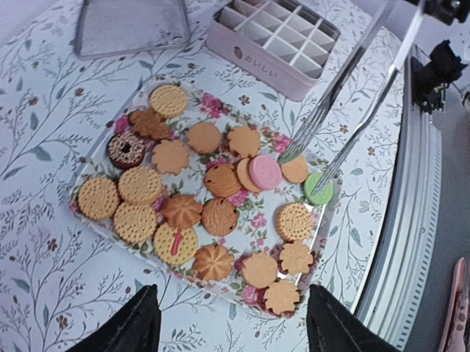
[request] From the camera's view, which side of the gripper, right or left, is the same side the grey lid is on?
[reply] left
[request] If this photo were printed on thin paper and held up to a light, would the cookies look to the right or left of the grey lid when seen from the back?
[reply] left
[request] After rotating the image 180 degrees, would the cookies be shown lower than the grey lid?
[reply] no
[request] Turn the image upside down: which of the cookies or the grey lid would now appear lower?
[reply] the grey lid
